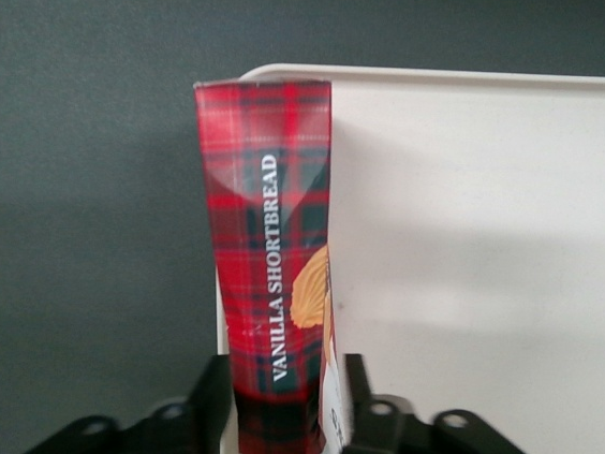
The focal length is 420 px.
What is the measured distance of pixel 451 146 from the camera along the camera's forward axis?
0.733ft

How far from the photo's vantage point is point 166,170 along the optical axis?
0.225 m

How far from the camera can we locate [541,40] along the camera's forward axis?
0.715 feet

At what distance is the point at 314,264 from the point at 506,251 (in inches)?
5.74

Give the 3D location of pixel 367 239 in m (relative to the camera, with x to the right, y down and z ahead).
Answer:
(0.036, 0.007, 0.230)

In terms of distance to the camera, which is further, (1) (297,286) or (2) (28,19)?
(2) (28,19)

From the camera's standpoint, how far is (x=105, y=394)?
24.4cm

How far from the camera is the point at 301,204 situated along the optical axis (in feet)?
0.432

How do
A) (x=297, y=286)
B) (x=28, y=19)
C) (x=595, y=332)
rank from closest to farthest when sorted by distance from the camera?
(x=297, y=286)
(x=28, y=19)
(x=595, y=332)

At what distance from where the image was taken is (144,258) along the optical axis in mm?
232

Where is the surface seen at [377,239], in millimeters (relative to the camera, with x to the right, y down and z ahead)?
(41, 7, 230)

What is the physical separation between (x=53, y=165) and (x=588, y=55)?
29.1 centimetres

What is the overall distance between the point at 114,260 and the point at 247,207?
13.4 centimetres

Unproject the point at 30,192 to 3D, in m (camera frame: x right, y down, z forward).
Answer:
(-0.144, -0.018, 0.224)

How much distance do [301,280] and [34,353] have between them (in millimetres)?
190

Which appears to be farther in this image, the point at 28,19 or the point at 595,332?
the point at 595,332

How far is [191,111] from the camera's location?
8.69 inches

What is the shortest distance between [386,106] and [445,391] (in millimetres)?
169

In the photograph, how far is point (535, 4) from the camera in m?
0.215

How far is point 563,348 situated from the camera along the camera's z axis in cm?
24.3

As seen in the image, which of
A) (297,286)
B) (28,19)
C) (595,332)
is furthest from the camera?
(595,332)

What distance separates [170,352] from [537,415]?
22.7 centimetres

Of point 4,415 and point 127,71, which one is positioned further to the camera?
point 4,415
